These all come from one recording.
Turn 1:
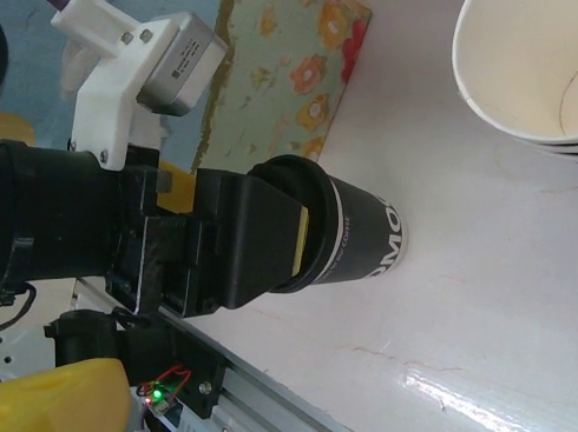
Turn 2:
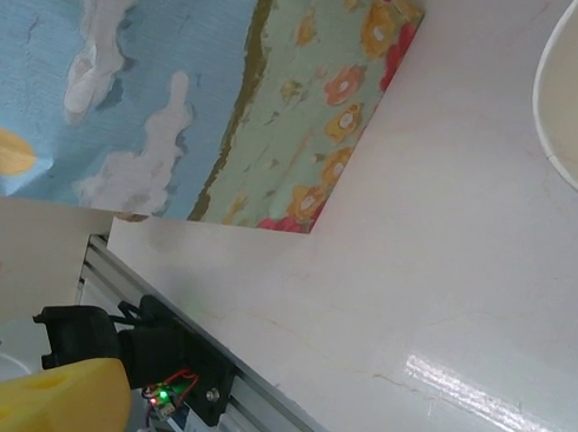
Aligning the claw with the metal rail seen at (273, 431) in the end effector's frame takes 7.4 cm left and 29.2 cm down.
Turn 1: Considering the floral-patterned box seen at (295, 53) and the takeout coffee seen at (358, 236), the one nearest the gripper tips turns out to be the takeout coffee.
